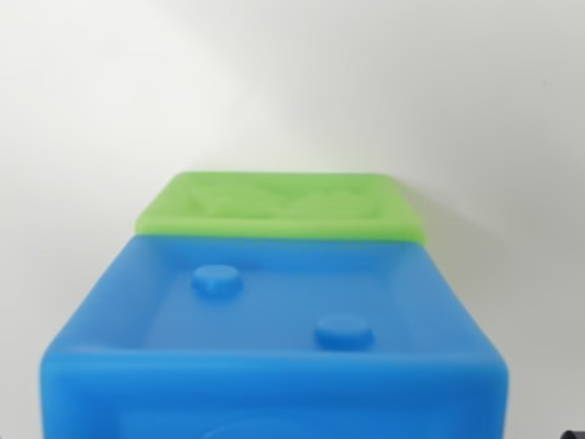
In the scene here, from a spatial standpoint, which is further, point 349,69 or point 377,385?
point 349,69

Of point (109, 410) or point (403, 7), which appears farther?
point (403, 7)

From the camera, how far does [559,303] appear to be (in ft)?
0.603

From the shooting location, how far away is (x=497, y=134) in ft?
0.572

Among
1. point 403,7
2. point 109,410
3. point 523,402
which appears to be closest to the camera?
point 109,410

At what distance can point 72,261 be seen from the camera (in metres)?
0.182

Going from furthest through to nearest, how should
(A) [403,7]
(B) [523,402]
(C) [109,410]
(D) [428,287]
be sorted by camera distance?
(B) [523,402] → (A) [403,7] → (D) [428,287] → (C) [109,410]

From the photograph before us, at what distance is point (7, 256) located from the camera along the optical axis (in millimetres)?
182

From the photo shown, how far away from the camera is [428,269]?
114 mm

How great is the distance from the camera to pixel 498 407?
82 mm

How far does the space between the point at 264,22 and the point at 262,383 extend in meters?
0.110

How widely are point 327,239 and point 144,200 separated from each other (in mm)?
69

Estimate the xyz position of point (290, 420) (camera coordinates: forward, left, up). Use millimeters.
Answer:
(82, 0, -24)

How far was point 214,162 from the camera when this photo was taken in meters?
0.176

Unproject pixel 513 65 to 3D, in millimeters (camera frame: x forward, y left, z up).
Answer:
(171, -53, 37)

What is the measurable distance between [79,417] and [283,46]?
0.114 metres

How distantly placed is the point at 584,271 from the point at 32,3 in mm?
152

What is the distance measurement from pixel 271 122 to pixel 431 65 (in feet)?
0.134

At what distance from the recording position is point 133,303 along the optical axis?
95mm

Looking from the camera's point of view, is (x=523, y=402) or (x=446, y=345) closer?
(x=446, y=345)

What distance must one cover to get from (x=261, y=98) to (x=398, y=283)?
81 mm

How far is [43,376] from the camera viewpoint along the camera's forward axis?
0.078 metres

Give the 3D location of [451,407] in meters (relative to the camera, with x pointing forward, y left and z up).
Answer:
(0.082, -0.019, -0.022)
